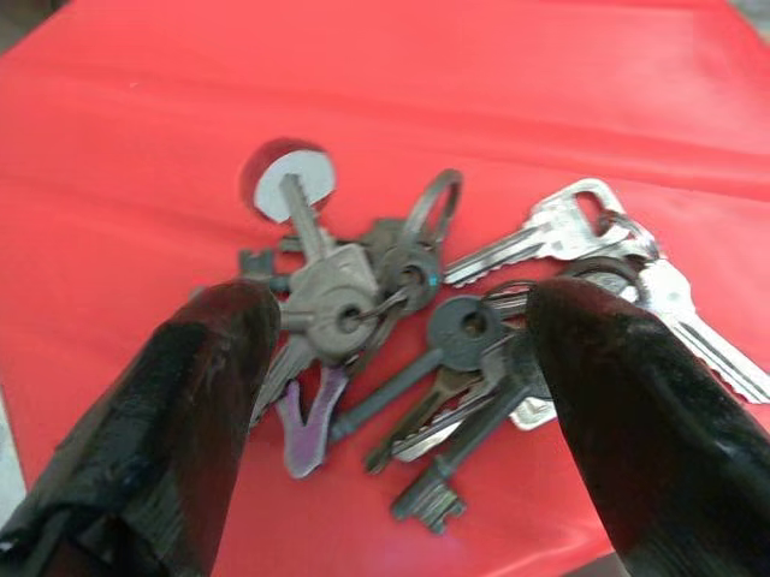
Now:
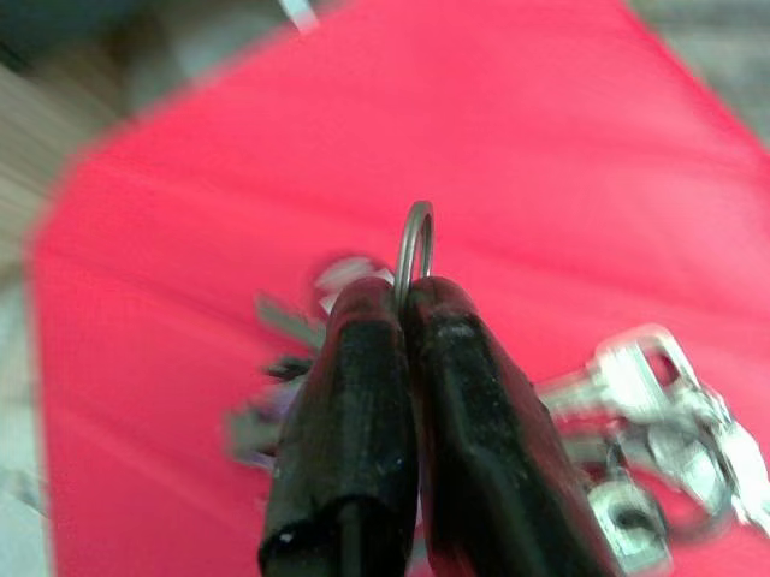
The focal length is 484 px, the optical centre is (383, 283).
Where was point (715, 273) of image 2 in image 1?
[651, 118]
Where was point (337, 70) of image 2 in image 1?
out of view
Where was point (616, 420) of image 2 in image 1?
[556, 272]
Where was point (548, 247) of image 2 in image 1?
[485, 109]
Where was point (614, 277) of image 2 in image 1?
[552, 132]
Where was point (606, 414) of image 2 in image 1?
[547, 267]
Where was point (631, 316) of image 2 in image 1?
[569, 170]
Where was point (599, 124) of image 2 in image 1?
out of view
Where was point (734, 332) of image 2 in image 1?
[668, 174]
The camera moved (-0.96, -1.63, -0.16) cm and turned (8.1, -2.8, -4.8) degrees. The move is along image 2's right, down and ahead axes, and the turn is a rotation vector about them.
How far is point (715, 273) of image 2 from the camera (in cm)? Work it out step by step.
In image 1: (651, 118)
Lens distortion: small
Without the rotation = (651, 118) rotated by (-8.1, 2.8, 4.8) degrees = (683, 211)
Parallax in y = 211 - 273 = -62 px
Pixels from centre = 211 - 283 = -72 px
Depth = (focal length * move down - pixels from centre * move ahead) / parallax = (484 * (-1.63) - (-72) * (-0.16)) / (-62) = (-788.92 - 11.52) / (-62) = -800.44 / (-62) = 12.9 cm
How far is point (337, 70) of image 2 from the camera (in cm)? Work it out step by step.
In image 1: out of view, so can't triangulate
Depth by eye ~ 19.5 cm
